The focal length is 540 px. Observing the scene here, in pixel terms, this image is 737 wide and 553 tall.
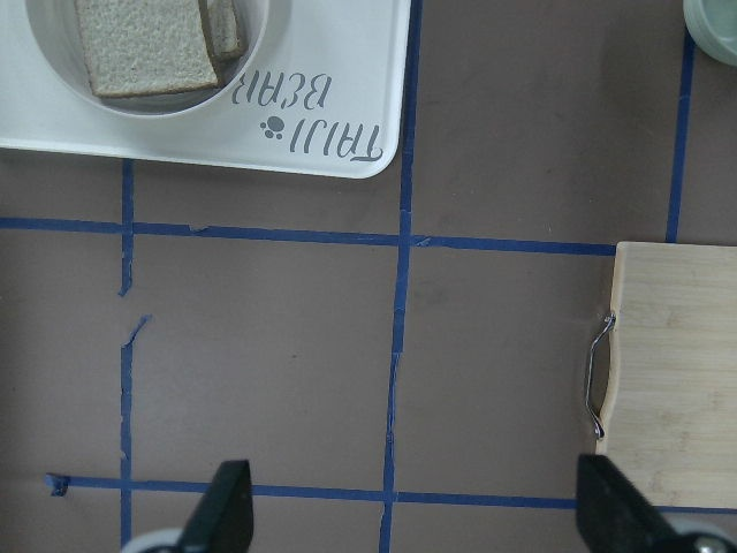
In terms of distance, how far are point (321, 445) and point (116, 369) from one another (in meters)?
0.197

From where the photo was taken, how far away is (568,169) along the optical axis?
1.532 feet

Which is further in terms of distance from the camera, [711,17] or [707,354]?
[707,354]

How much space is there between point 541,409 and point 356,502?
0.192 meters

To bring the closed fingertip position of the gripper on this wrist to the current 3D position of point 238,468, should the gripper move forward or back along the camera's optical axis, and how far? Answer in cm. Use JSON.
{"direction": "back", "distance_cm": 2.1}

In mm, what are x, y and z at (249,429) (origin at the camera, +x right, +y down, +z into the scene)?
(-111, 139, 489)

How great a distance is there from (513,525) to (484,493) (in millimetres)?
42

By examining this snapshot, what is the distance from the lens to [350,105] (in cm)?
45.8

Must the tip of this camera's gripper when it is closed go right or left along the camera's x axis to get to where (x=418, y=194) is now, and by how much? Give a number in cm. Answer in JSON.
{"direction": "right", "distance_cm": 3.0}

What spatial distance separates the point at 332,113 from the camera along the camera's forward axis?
0.459 metres

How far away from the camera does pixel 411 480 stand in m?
0.496

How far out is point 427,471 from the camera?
0.495 m

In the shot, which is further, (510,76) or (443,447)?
(443,447)

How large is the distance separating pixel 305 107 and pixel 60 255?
252mm

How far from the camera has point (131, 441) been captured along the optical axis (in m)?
0.489

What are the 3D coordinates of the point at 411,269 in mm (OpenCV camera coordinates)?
(36, -7, 476)

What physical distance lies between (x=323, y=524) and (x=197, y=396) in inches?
6.58

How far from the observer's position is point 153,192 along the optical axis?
0.467m

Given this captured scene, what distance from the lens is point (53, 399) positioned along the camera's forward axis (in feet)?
1.588

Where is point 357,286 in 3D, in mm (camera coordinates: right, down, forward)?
(-12, 9, 477)

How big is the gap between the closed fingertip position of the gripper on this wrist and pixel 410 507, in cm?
37.5

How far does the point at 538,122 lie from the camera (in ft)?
1.519

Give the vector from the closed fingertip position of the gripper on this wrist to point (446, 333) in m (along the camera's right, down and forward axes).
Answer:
(0.056, -0.006, 0.322)

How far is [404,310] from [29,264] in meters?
0.335
